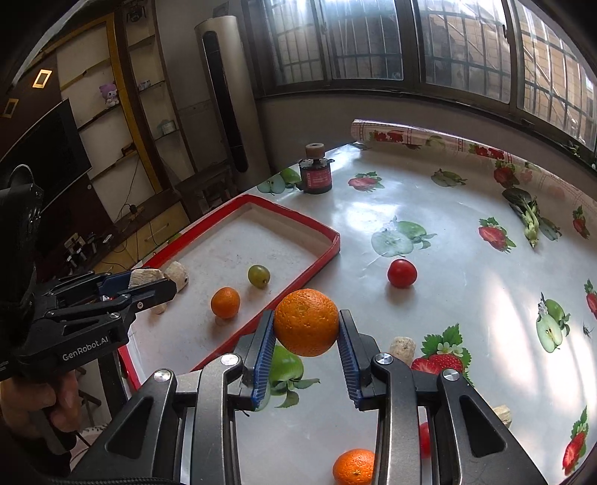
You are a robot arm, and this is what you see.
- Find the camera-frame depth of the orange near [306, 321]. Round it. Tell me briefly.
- 11 centimetres or so.
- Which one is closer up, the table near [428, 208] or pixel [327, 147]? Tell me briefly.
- The table near [428, 208].
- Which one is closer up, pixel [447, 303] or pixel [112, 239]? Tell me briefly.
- That would be pixel [447, 303].
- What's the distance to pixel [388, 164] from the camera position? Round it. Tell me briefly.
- 49 centimetres from the camera.
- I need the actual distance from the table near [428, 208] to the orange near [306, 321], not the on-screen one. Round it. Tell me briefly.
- Straight line: 34 centimetres.
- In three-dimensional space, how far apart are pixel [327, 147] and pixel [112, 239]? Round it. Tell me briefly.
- Roughly 186 centimetres in a straight line.
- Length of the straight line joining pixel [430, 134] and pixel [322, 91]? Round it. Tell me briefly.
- Somewhere around 131 centimetres.
